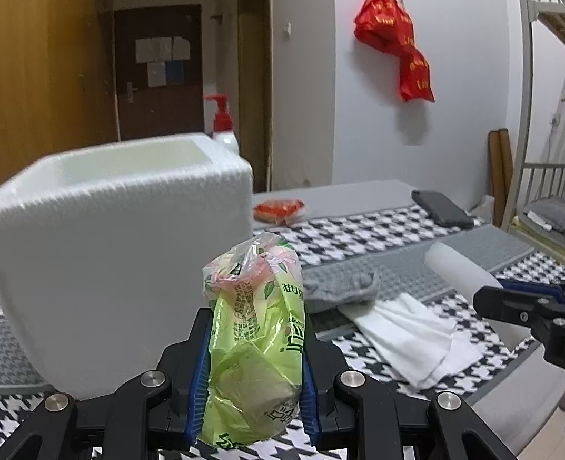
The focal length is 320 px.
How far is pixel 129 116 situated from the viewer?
333.1cm

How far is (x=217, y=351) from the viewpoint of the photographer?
0.09 meters

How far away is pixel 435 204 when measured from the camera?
584mm

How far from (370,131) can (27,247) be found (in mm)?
1604

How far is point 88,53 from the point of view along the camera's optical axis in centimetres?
173.2

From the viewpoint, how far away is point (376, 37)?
1.28 meters

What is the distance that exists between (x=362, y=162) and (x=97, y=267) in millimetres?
1568

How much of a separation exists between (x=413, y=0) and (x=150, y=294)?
1.91 metres

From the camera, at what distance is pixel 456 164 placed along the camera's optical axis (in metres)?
1.89

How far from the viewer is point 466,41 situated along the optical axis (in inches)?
61.43

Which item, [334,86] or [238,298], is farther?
[334,86]

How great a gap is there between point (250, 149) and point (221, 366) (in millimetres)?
2956

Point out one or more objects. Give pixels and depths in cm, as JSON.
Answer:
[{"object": "white foam box", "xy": [122, 262], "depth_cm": 16.3}, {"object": "green plastic tissue pack", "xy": [254, 341], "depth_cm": 9.4}]

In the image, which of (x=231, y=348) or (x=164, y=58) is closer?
(x=231, y=348)

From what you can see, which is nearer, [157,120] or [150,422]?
[150,422]

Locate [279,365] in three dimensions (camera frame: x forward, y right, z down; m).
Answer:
(0.089, 0.000, 0.039)

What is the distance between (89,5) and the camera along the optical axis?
1587 mm

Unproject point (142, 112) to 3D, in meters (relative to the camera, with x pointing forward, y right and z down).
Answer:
(3.373, -1.609, -1.394)
